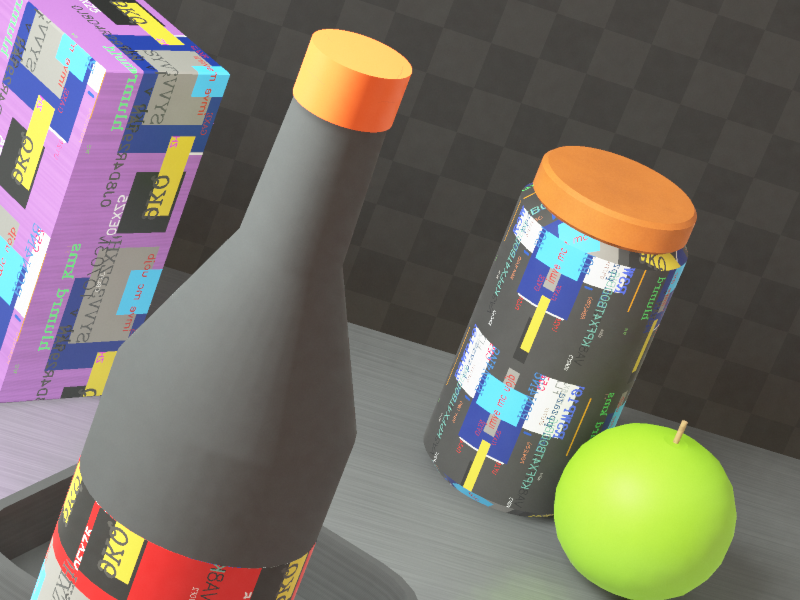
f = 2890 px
* **dist the bottle at <239, 375> to the jar at <559, 326>:** 1.3 feet
* **measured depth of the jar at <559, 326>:** 4.0 feet
* **the bottle at <239, 375> vs pixel <381, 296> nearer:** The bottle at <239, 375>
* **3D dist pixel <405, 334> to pixel <716, 545>:** 1.0 feet
* **sensor-to-pixel <716, 545> distance:** 4.0 feet
* **range pixel <739, 40> to pixel <363, 358>:** 0.8 feet
* **est. distance pixel <88, 165> to pixel <731, 308>:** 1.4 feet
